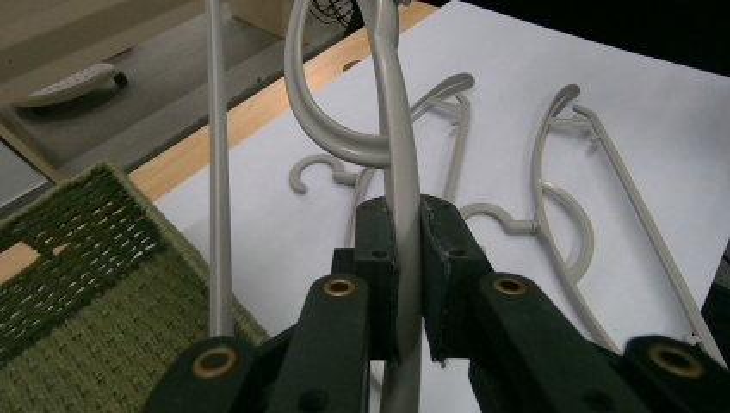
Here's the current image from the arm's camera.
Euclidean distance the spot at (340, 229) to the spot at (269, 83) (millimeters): 1411
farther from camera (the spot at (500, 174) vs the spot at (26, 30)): spot at (26, 30)
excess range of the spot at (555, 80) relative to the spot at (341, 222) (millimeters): 122
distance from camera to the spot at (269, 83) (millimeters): 1625
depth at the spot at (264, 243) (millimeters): 387
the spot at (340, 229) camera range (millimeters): 391
